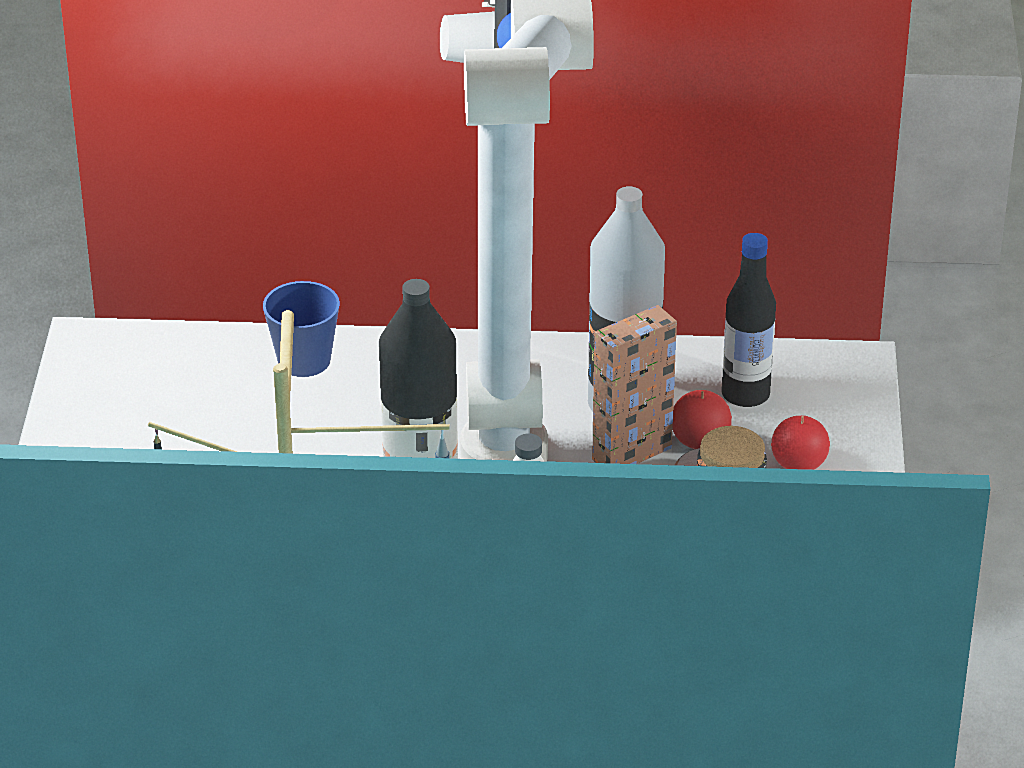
**What's the spatial distance between the cup at (308, 324) and the bottle at (418, 377)? Use a full sentence.**
From the cup at (308, 324) to the bottle at (418, 377) it is 0.14 m.

**Can you measure pixel (666, 686) to the box at (634, 388)? Use a full sentence.**
Between pixel (666, 686) and the box at (634, 388), the distance is 0.61 m.

**How far is the bottle at (418, 377) from me, looking through this camera? Use a full sentence.**
From the lens, the bottle at (418, 377) is about 3.46 m away.

**Please tell me the depth of the cup at (308, 324) as seen from the camera. Use a full sentence.**
From where the picture was taken, the cup at (308, 324) is about 3.49 m away.

**What depth would a depth sensor at the camera report for pixel (666, 686)? Use a full sentence.**
The depth of pixel (666, 686) is 3.06 m.

**Is the box at (634, 388) less than 2 m out from the lens? (yes/no)**
No

**How far is pixel (829, 338) from me, looking through this camera? Use a full sentence.**
The z-distance from the camera to pixel (829, 338) is 4.23 m.

**how far is it pixel (760, 359) to pixel (304, 331)
Use a full sentence.**
Taking depth into account, pixel (760, 359) and pixel (304, 331) are 0.61 m apart.

